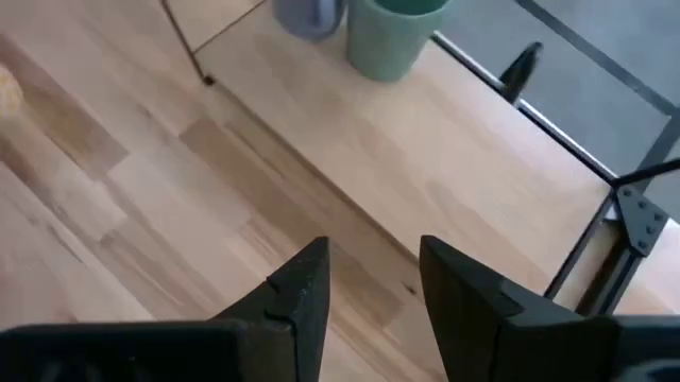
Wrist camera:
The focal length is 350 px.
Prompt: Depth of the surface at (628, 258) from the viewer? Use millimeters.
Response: 362 mm.

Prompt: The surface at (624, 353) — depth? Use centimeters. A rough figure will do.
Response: 4 cm.

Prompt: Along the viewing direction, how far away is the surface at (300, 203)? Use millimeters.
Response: 359 mm.

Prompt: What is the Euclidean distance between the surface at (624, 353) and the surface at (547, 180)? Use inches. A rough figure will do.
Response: 14 in.

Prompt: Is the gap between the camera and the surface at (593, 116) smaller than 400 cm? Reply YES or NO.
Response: YES.

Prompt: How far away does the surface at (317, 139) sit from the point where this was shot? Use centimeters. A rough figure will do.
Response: 33 cm.

